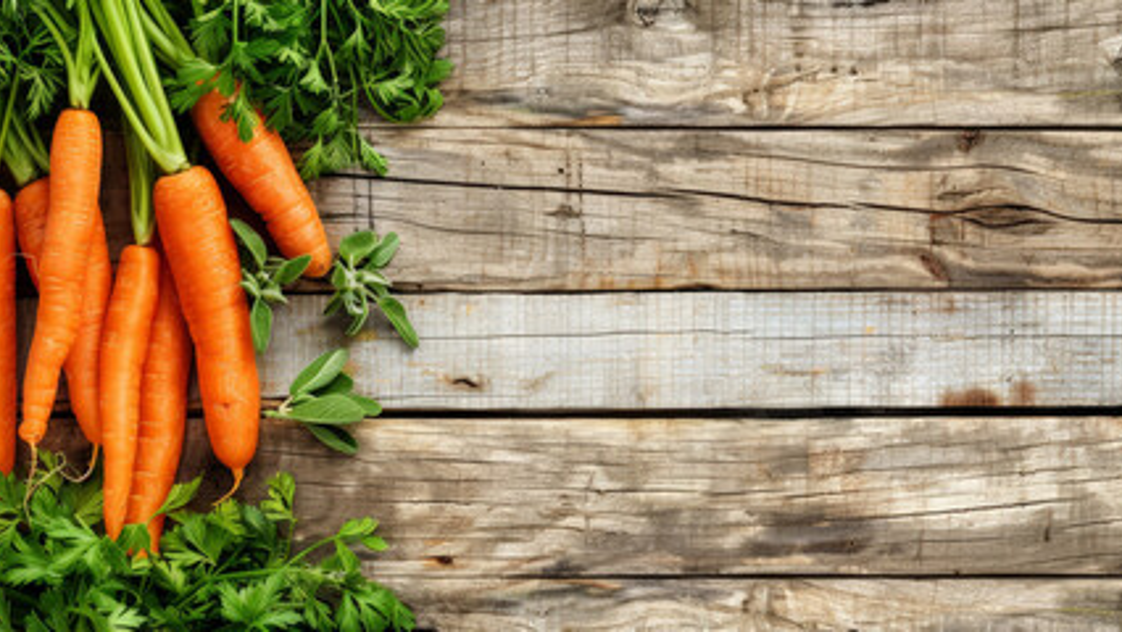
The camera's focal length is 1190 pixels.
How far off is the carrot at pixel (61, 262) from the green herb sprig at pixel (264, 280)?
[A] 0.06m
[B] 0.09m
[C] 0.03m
B
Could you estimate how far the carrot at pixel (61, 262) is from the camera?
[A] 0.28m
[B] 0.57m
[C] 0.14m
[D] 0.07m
B
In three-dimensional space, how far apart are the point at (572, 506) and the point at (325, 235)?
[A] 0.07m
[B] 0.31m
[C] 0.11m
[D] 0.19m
D
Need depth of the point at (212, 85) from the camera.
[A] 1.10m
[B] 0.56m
B
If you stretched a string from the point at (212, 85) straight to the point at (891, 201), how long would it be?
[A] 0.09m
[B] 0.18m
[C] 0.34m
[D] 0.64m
C
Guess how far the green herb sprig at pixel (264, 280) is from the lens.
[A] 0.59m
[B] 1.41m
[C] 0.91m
A
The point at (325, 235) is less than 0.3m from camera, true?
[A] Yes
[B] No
B
